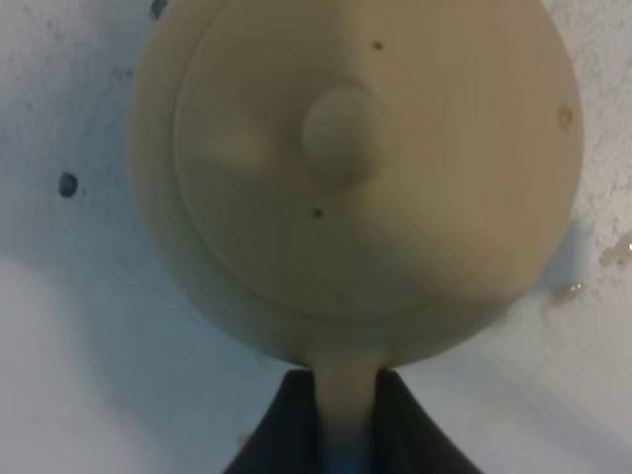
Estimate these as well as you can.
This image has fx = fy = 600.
[request] Can you tell how far the surface at <88, 165> is from the camera? Round it. Write numbers in words.
[reply] Eighteen centimetres.
[request] Which is closer: the surface at <340, 254>, the surface at <41, 93>?
[reply] The surface at <340, 254>.
[request] Pick the nearer of the surface at <463, 90> and the surface at <158, 381>.
[reply] The surface at <463, 90>.
[request] Assess if the surface at <234, 426> is at a larger distance from the camera than the surface at <226, 75>. Return a boolean.
[reply] True
[request] How much is the distance from the surface at <463, 90> to the surface at <41, 93>? Round it. Write numbers in words.
[reply] Twelve centimetres.
[request] In three-dimensional space, how far apart are the surface at <88, 165> and the surface at <158, 381>? Round it. Write numbers in words.
[reply] Seven centimetres.
